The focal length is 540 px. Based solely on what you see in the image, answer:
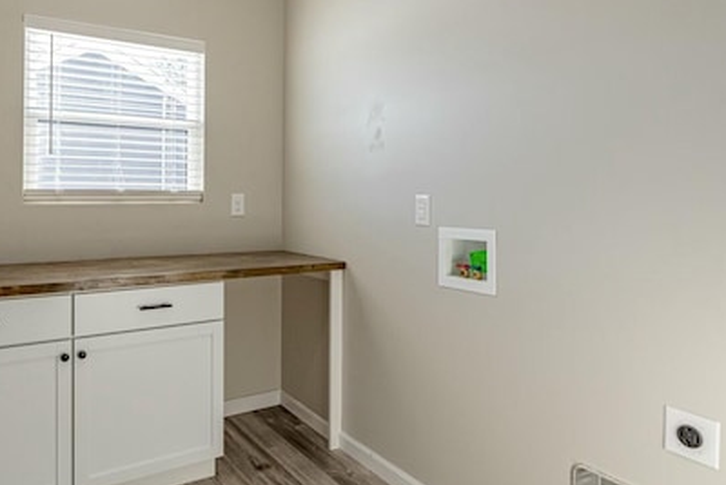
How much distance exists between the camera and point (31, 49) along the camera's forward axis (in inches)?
89.7

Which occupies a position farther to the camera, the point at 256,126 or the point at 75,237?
the point at 256,126

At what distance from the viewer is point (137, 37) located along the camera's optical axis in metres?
2.58

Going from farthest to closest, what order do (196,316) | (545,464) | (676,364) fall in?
(196,316) > (545,464) > (676,364)

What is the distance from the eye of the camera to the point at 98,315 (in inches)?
79.0

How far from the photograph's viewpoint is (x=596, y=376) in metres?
1.74

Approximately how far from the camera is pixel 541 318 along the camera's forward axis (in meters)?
1.87

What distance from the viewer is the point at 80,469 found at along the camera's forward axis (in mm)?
2025

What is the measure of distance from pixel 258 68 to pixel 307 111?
43cm

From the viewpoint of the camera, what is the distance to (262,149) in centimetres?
310

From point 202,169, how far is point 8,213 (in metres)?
1.00

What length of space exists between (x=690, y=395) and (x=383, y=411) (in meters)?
1.28

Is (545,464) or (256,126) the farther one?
(256,126)

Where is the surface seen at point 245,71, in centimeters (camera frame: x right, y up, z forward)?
(-69, 100, 299)

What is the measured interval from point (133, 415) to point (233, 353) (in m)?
0.97

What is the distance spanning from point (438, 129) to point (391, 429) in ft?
4.33

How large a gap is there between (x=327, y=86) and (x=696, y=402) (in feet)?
6.63

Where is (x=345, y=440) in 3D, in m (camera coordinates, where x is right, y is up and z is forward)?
(-0.11, -0.96, 2.76)

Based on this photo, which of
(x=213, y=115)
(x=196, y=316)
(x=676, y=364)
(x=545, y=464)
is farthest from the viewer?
(x=213, y=115)

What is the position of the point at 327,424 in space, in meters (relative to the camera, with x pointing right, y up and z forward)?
(-0.20, -0.93, 2.87)

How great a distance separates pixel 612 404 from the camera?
1.71 metres

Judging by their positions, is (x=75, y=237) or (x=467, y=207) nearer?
(x=467, y=207)

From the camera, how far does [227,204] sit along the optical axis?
299 cm
